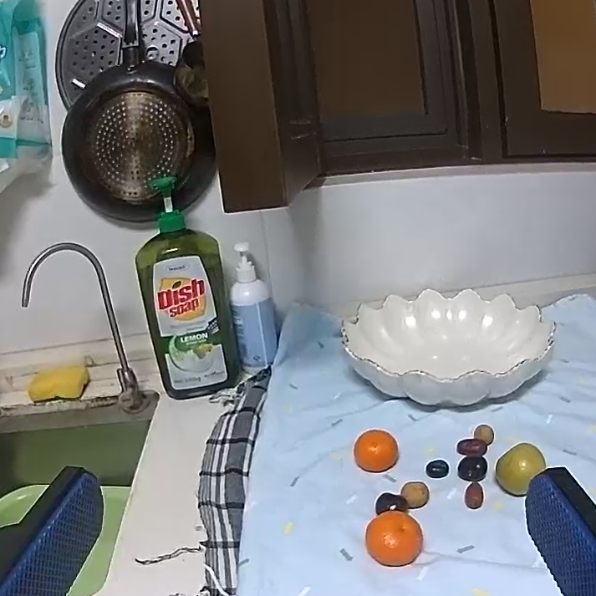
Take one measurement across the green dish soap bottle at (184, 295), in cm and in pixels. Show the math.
True size ~ 29.7 cm
Edges: (161, 178), (205, 395)
Size in the image = sqrt((205 - 161)**2 + (395 - 178)**2) = 221 px
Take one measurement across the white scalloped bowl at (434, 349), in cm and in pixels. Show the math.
True size ~ 27.3 cm
Edges: (344, 348), (550, 348)
Size in the image = 550 - 344 = 206 px
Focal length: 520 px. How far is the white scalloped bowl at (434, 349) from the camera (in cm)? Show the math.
Distance = focal length * true size / size in the image = 520 * 27.3 / 206 = 68.9 cm
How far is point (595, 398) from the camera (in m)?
0.563
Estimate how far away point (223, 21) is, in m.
0.390
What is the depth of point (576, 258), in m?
0.815
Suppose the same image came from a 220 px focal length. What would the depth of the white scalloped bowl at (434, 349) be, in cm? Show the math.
Distance = focal length * true size / size in the image = 220 * 27.3 / 206 = 29.2 cm
